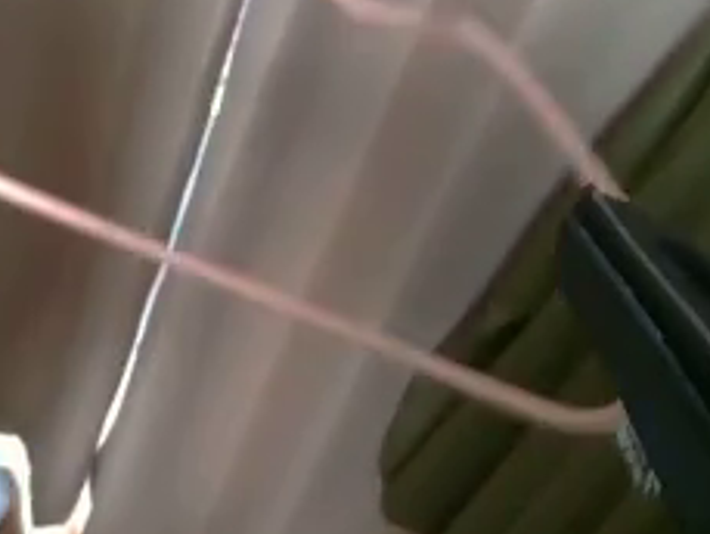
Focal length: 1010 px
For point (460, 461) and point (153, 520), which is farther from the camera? point (153, 520)
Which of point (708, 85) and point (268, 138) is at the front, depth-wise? point (708, 85)
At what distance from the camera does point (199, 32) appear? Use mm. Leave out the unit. 787
